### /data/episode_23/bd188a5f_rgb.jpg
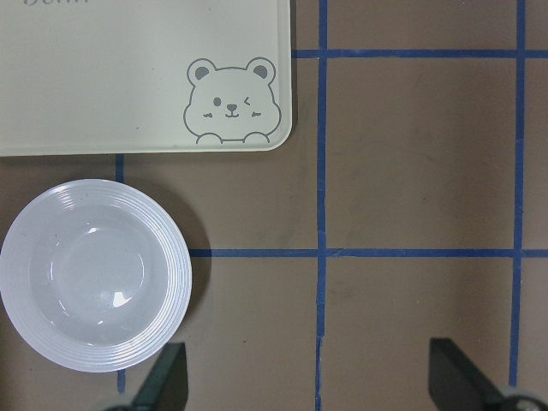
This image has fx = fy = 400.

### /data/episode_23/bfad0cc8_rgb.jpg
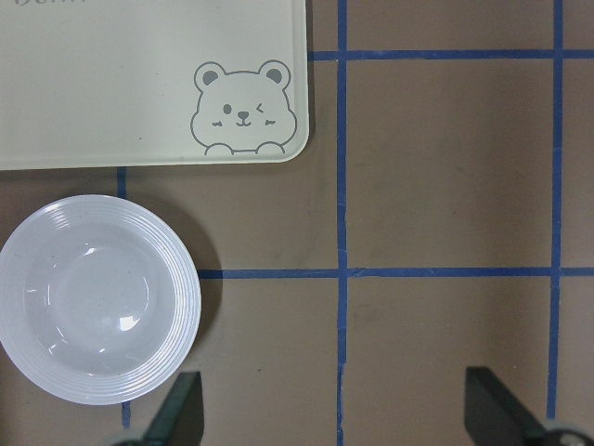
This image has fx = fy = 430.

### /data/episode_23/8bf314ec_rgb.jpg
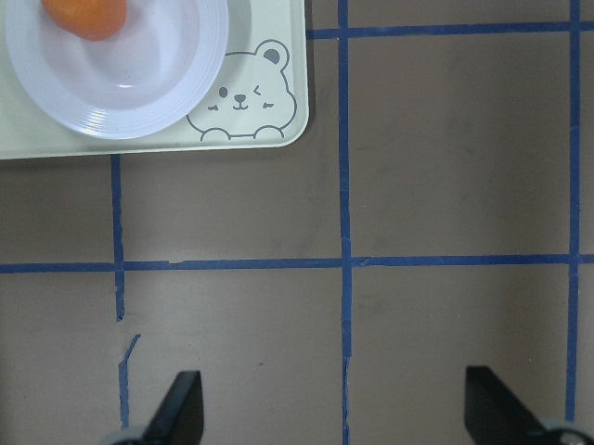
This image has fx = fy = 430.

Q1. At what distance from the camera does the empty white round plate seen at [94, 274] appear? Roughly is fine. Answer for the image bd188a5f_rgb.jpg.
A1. It's 48 centimeters away.

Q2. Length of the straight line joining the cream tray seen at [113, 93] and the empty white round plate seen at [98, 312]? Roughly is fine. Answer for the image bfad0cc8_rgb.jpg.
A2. Roughly 24 centimeters.

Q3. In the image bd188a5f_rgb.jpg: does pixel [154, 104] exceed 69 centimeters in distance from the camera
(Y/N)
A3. N

